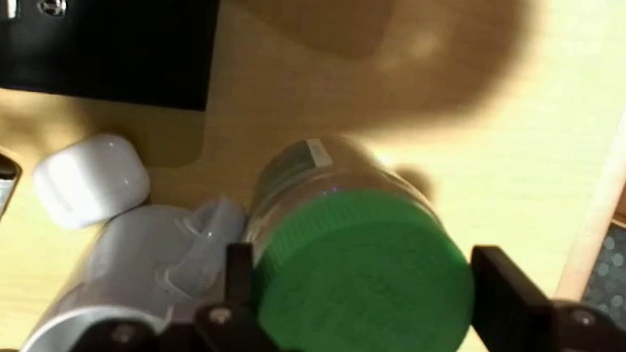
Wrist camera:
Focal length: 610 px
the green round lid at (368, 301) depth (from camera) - 6.0 inches
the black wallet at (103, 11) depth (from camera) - 11.0 inches
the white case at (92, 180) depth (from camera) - 12.3 inches
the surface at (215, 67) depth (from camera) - 12.5 inches
